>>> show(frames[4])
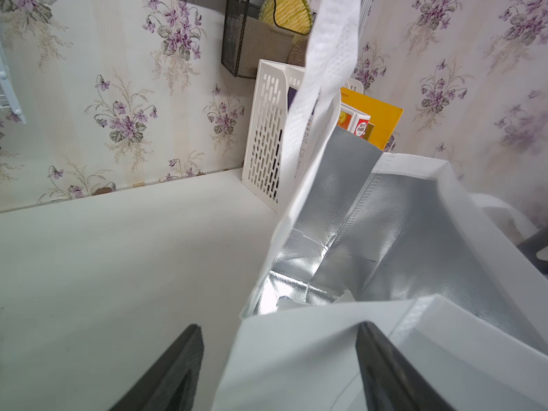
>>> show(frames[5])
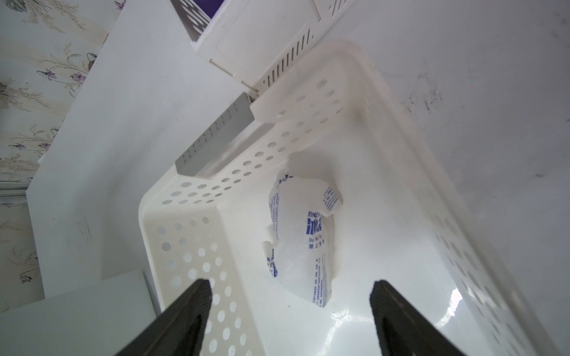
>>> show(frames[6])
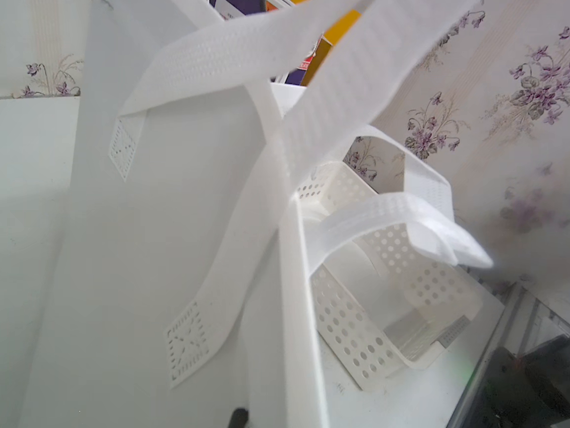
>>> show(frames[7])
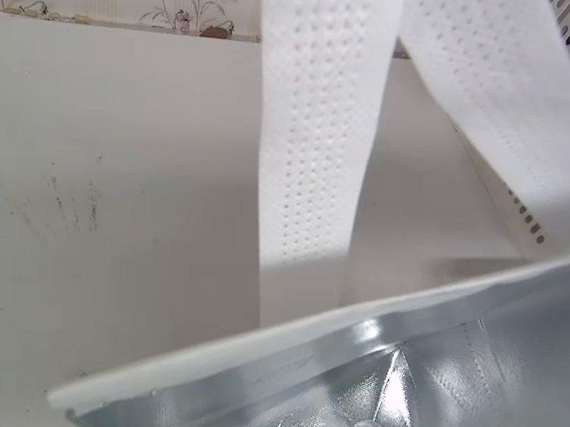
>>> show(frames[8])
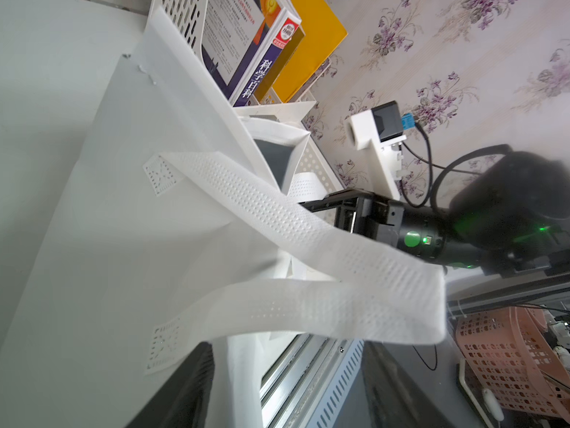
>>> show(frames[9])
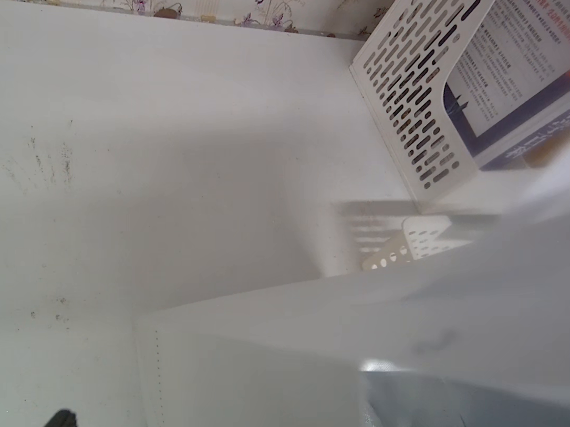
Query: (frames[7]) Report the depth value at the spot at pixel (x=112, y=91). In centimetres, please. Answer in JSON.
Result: {"value_cm": 51.4}
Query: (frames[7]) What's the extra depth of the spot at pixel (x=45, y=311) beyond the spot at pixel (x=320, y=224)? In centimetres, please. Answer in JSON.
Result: {"value_cm": 24.0}
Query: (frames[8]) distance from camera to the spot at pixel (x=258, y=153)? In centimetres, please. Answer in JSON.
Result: {"value_cm": 13.3}
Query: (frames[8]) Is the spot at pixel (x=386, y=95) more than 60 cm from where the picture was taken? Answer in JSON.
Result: {"value": true}
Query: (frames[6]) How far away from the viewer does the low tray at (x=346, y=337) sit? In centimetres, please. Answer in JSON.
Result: {"value_cm": 38.5}
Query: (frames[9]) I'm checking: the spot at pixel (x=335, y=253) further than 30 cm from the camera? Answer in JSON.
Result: {"value": true}
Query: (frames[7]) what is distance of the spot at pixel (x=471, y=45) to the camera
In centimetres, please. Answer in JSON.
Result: {"value_cm": 10.0}
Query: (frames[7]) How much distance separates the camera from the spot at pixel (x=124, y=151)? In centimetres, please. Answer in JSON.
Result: {"value_cm": 47.3}
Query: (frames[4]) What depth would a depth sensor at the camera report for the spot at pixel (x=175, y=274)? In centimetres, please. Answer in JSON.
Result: {"value_cm": 37.9}
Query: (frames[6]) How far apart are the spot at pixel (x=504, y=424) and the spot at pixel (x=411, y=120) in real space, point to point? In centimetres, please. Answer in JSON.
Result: {"value_cm": 56.4}
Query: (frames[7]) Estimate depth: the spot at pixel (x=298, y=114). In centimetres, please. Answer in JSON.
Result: {"value_cm": 9.9}
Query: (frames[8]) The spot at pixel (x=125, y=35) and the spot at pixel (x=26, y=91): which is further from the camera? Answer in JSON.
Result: {"value": "spot at pixel (x=125, y=35)"}
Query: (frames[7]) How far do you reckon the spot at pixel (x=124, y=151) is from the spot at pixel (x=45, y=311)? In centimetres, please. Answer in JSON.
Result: {"value_cm": 17.5}
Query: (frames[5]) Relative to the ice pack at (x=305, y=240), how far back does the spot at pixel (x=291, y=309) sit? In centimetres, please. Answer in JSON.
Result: {"value_cm": 4.8}
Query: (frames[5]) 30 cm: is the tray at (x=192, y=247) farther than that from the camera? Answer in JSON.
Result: {"value": false}
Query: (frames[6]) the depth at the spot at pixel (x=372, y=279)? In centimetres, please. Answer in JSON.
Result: {"value_cm": 53.8}
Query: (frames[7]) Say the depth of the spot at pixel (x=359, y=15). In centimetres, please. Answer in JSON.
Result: {"value_cm": 8.8}
